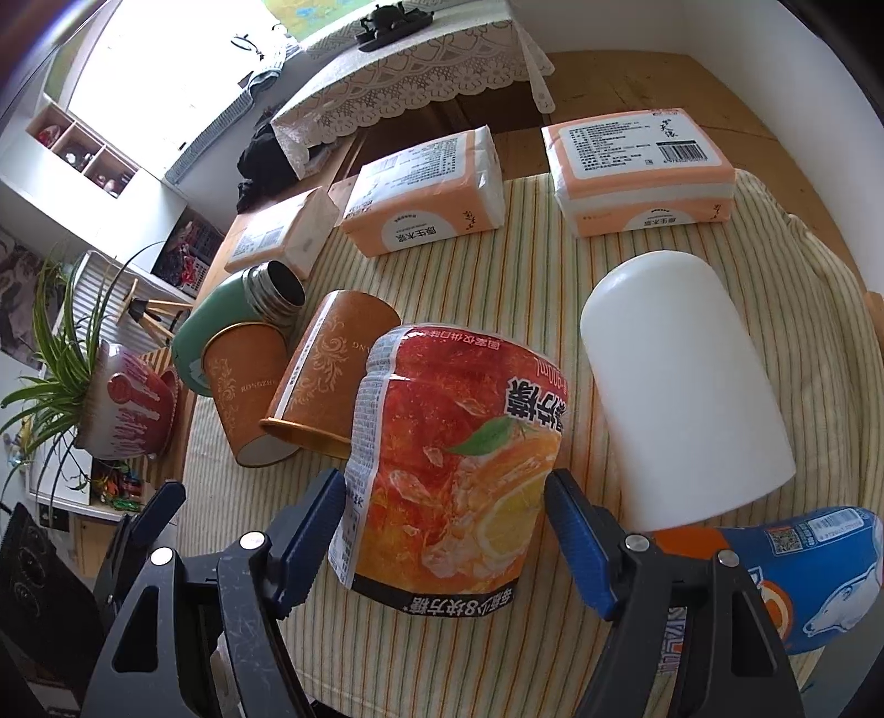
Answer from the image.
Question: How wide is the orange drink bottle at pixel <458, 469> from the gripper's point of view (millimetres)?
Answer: 68 mm

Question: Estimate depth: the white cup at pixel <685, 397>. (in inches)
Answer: 3.5 in

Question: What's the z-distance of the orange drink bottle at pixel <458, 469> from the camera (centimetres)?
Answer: 10.0 cm

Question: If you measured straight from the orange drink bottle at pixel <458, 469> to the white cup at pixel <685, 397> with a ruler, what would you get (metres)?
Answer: 0.075 m

